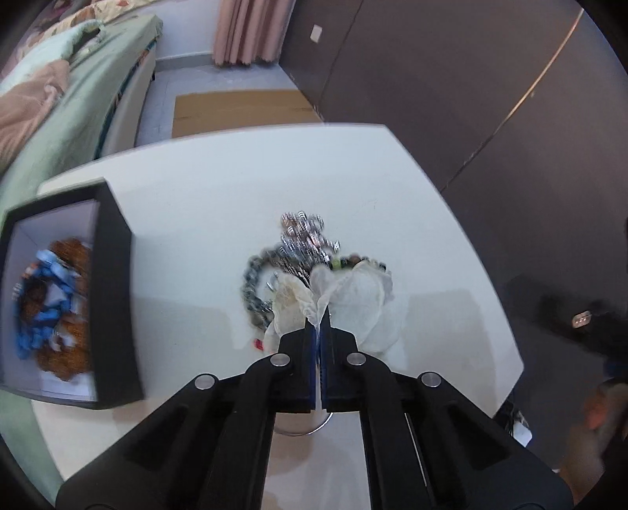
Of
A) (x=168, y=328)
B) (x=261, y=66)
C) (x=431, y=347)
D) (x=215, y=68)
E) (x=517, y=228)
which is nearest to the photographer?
(x=168, y=328)

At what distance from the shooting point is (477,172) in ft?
1.606

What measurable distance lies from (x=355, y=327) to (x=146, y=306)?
139 mm

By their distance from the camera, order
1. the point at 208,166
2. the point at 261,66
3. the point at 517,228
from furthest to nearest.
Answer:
1. the point at 261,66
2. the point at 517,228
3. the point at 208,166

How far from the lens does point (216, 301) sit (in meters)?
0.143

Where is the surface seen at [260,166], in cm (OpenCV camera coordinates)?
(-4.9, -7.7, 20.3)

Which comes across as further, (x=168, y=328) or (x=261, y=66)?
(x=261, y=66)

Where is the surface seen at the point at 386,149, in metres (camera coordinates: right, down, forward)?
(0.090, -0.127, 0.271)

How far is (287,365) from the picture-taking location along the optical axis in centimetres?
7.6

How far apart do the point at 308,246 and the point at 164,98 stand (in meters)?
1.287

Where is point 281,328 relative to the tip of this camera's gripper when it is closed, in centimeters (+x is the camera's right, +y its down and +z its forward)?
(-1.8, 0.9, 0.1)

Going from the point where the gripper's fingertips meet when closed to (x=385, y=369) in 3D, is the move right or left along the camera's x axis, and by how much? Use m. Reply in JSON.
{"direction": "right", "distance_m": 0.024}

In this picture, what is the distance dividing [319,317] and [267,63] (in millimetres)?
1816

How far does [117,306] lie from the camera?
0.322ft

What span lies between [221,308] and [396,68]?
85.1 cm

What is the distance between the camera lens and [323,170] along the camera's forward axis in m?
0.222

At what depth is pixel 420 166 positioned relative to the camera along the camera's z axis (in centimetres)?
65.4

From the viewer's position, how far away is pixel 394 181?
245mm

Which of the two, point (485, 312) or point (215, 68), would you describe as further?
point (215, 68)

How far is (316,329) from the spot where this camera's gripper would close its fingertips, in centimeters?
2.7

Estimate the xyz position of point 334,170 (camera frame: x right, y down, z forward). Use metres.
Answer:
(0.019, -0.079, 0.226)

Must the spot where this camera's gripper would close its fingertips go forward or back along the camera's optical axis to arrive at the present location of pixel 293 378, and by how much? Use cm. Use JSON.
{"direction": "back", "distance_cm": 5.7}

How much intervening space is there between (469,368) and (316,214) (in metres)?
0.196

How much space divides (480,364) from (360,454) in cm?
14.0

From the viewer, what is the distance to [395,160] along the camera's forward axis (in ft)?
0.866

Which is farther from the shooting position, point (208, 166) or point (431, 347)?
point (208, 166)

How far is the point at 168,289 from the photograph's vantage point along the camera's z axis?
0.136m
